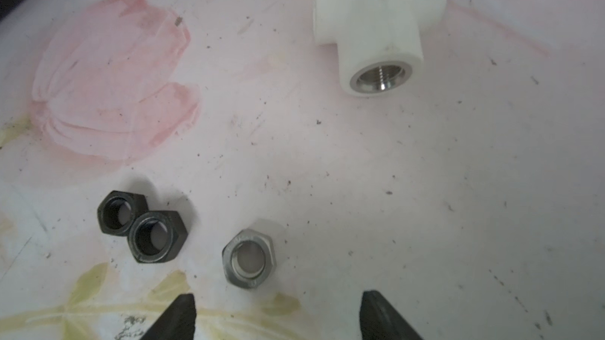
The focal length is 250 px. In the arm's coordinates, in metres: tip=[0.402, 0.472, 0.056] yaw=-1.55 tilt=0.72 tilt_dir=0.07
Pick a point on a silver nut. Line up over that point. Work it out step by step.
Silver nut: at (249, 259)
Spot straight below the gripper: (279, 289)
Error right in the image ≈ -0.015 m
Error up in the image ≈ 0.013 m
Image right, in the arm's axes = (cos(yaw), sin(yaw)) = (cos(-1.55), sin(-1.55)) = (0.021, -1.000)
Image up, in the arm's axes = (-sin(yaw), cos(yaw)) = (1.000, 0.021)
Move = error right * image right + error up * image up = -0.015 * (0.021, -1.000) + 0.013 * (1.000, 0.021) = (0.013, 0.015) m
New position = tip + move = (0.402, 0.472) + (0.013, 0.015) = (0.415, 0.487) m
Distance to move = sqrt(0.013^2 + 0.015^2) = 0.01985 m
Lined up to begin with (within 0.02 m)? 0.01985 < 0.02, so yes
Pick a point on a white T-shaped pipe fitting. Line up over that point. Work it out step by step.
White T-shaped pipe fitting: at (379, 18)
Spot straight below the gripper: (279, 289)
Error right in the image ≈ 0.048 m
Error up in the image ≈ 0.119 m
Image right, in the arm's axes = (cos(yaw), sin(yaw)) = (cos(-1.55), sin(-1.55)) = (0.021, -1.000)
Image up, in the arm's axes = (-sin(yaw), cos(yaw)) = (1.000, 0.021)
Move = error right * image right + error up * image up = 0.048 * (0.021, -1.000) + 0.119 * (1.000, 0.021) = (0.120, -0.046) m
New position = tip + move = (0.402, 0.472) + (0.120, -0.046) = (0.522, 0.426) m
Distance to move = sqrt(0.120^2 + (-0.046)^2) = 0.129 m
Lined up to begin with (within 0.02 m)? 0.129 >= 0.02, so no
